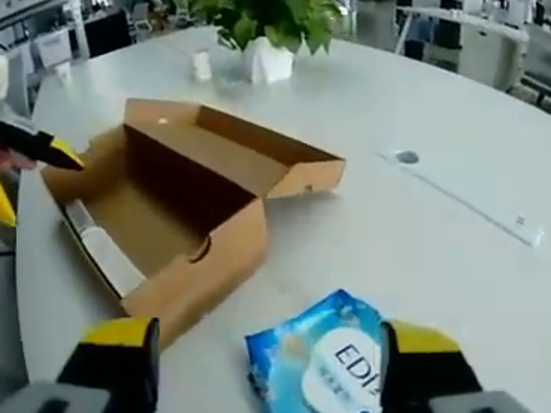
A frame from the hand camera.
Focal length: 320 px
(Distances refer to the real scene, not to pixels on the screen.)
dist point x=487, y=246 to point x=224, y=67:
0.865 meters
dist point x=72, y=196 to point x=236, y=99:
0.436 meters
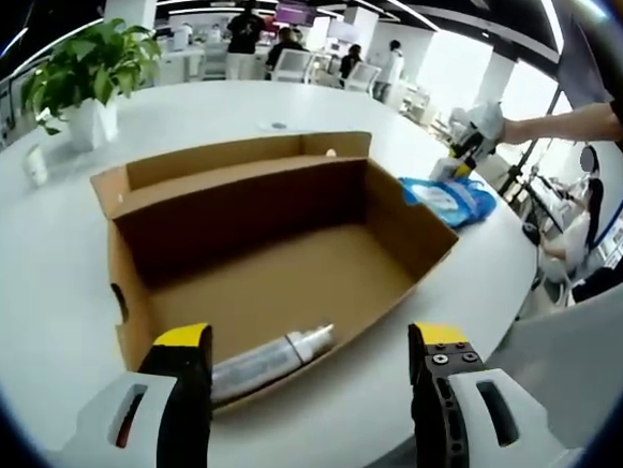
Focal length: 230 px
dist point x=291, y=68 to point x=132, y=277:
2.770 meters
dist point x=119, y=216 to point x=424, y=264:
0.312 meters
